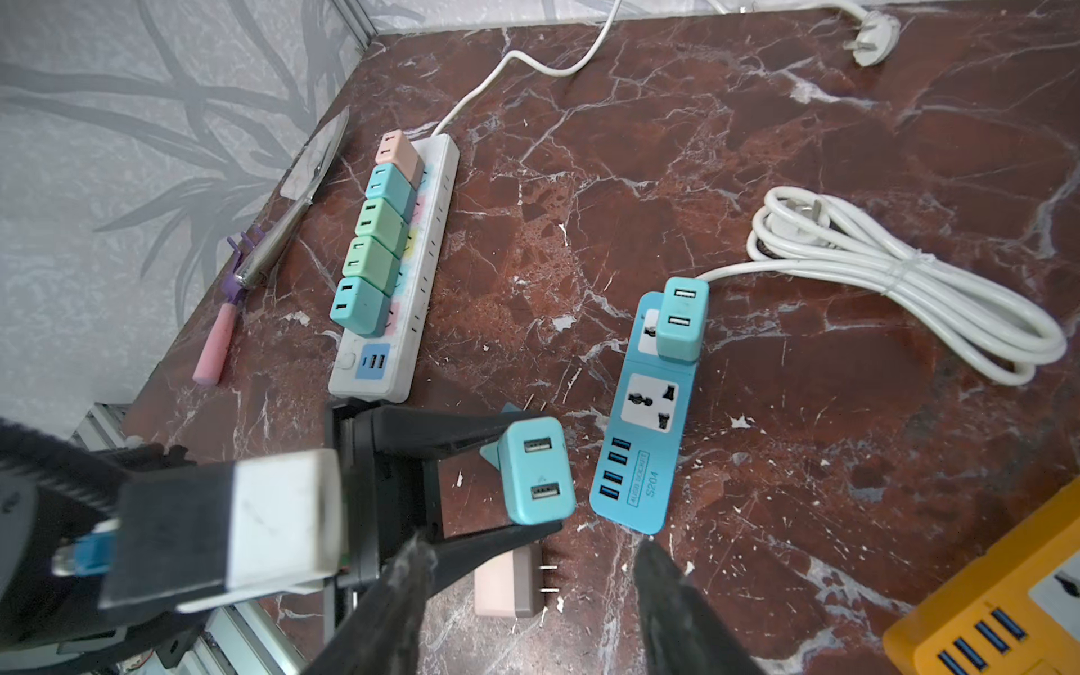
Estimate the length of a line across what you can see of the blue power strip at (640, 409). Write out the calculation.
Physical size ≈ 4.8 cm
Edges: (613, 403), (684, 421)
Size in the image = √((684 - 613)² + (421 - 403)²) = 73 px
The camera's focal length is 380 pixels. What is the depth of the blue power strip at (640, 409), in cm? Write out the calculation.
Distance from the camera = focal length × physical size / size in the image = 380 × 4.8 / 73 = 25.0 cm
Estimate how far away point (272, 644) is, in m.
0.336
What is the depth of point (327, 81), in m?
0.702
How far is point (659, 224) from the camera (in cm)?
35.1
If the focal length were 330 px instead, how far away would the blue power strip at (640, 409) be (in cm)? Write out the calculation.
Distance from the camera = focal length × physical size / size in the image = 330 × 4.8 / 73 = 21.7 cm
